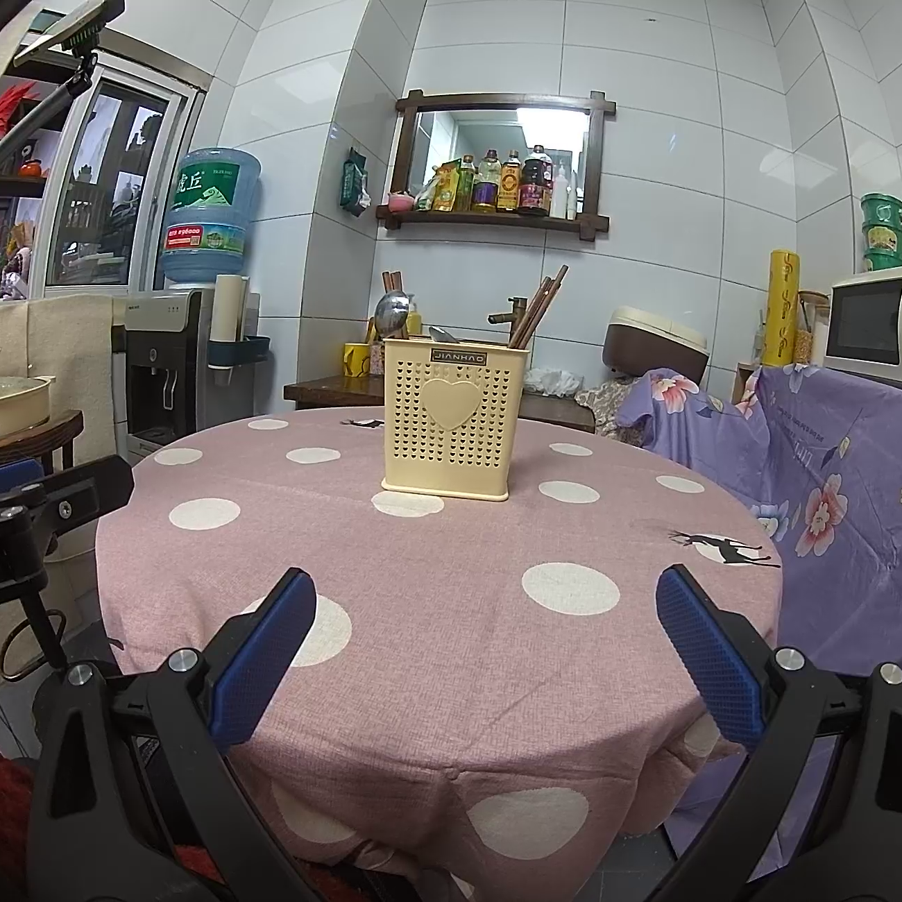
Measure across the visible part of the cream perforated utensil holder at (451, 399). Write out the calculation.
Actual size: about 12.9 cm
Edges: (385, 411), (515, 424)
Size in pixels = sqrt((515 - 385)^2 + (424 - 411)^2) = 131 px
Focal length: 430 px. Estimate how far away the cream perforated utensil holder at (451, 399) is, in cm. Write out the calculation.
Distance from the camera = focal length * actual size / size in pixels = 430 * 12.9 / 131 = 42.3 cm
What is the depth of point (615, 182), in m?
1.162
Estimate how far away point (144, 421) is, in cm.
95.1
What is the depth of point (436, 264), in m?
1.342
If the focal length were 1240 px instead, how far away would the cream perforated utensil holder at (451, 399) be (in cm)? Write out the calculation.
Distance from the camera = focal length * actual size / size in pixels = 1240 * 12.9 / 131 = 122.1 cm
